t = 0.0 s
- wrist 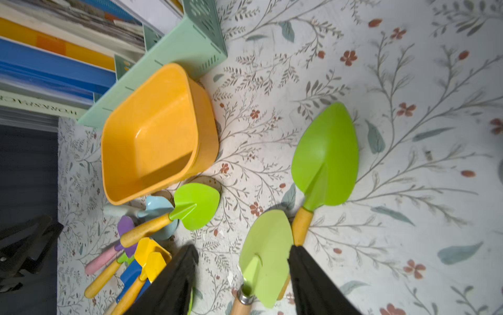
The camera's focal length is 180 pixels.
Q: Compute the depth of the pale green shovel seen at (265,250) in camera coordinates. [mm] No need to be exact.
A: 221
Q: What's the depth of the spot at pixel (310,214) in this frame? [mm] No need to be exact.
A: 204
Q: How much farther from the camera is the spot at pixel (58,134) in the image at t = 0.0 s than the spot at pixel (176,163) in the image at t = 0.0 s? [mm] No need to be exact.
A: 347
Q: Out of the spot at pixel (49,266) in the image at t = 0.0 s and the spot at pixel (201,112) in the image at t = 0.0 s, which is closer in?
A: spot at pixel (201,112) in the image at t = 0.0 s
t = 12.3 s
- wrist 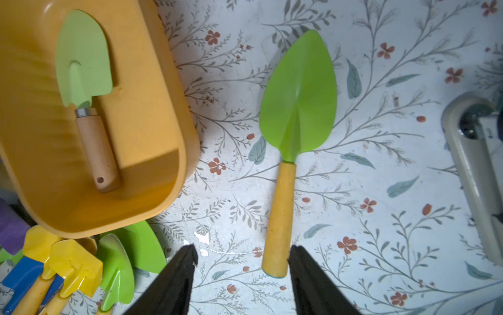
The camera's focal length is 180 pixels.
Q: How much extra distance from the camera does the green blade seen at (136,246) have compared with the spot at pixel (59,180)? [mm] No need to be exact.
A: 42
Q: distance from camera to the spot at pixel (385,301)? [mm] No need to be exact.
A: 199
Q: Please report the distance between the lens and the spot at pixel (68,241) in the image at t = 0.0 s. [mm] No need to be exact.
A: 556
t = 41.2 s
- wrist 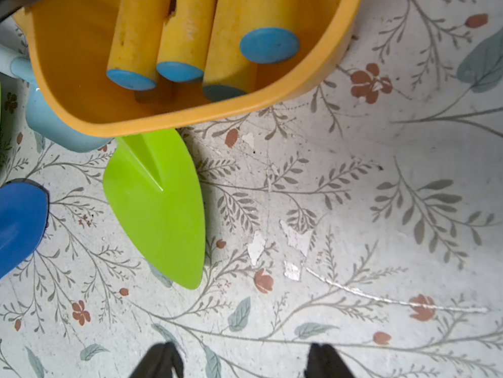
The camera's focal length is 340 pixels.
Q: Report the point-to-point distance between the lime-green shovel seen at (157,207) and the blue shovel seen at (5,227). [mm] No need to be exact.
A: 156
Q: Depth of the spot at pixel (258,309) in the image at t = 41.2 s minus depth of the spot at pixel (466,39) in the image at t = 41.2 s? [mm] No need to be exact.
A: 53
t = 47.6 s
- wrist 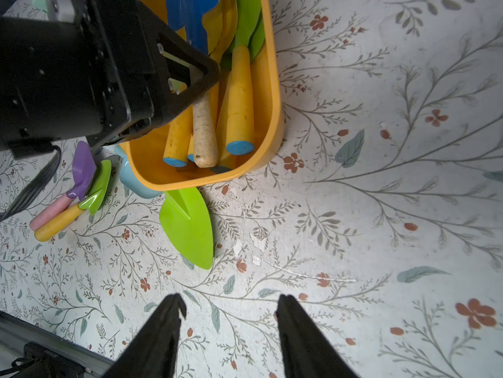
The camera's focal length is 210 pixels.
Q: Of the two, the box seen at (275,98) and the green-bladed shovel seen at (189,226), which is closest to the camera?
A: box
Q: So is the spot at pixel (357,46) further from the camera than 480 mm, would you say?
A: no
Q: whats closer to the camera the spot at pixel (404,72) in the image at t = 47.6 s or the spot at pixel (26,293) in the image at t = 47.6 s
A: spot at pixel (404,72) in the image at t = 47.6 s
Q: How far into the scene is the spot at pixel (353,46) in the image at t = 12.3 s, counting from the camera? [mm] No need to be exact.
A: 173
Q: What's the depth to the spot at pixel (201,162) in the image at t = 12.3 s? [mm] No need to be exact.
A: 203
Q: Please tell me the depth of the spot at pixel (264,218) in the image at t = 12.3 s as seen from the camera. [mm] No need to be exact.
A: 203
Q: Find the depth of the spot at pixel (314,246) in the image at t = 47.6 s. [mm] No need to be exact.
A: 208
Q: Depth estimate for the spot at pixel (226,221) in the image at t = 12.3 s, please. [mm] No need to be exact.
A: 209
